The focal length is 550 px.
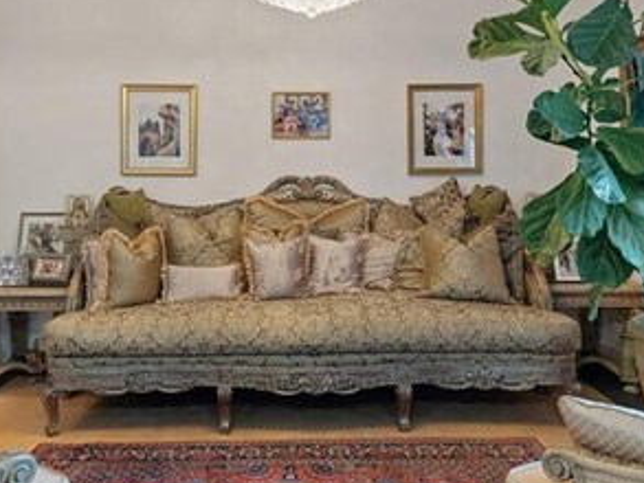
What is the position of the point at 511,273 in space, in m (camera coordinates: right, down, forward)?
(1.08, 0.16, 3.30)

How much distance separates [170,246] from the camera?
329 cm

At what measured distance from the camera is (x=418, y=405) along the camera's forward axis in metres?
3.21

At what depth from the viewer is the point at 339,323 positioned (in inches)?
111

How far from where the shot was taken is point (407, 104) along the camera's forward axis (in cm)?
374

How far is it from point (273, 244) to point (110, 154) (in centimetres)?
135

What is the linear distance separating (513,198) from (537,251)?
1.90 m

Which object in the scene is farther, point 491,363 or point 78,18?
point 78,18

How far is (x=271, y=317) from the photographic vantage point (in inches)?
112

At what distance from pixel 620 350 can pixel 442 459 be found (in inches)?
57.5

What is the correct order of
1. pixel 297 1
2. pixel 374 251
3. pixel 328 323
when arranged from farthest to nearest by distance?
pixel 374 251
pixel 328 323
pixel 297 1

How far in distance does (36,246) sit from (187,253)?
1113 mm

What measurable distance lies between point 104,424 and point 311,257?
1.39 metres

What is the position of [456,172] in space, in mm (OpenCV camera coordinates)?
(910, -493, 3815)

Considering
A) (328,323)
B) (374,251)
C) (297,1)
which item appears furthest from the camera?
(374,251)

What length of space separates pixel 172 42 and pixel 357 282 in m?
2.00

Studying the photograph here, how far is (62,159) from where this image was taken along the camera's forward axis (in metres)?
3.61

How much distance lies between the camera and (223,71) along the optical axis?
11.8 ft

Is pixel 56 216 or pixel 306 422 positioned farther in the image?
pixel 56 216

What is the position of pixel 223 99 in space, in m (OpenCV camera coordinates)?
(-0.68, -0.97, 3.64)

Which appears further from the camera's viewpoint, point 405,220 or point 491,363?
point 405,220

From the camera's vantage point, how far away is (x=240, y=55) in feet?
11.8

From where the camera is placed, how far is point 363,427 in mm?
2940
